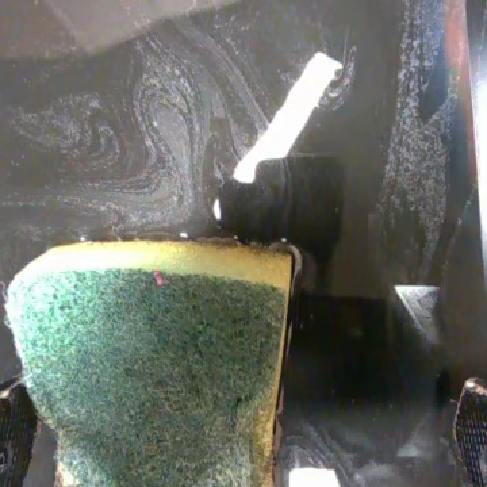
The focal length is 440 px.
Input: left or right of the jaws: the upright green-and-yellow sponge at pixel (154, 352)
A. left
B. right
Output: A.
Input: In the wrist-mounted camera's picture, how far above or below the tool's aim does the upright green-and-yellow sponge at pixel (154, 352) appear? A rough figure will do.
Output: up 0.02 m
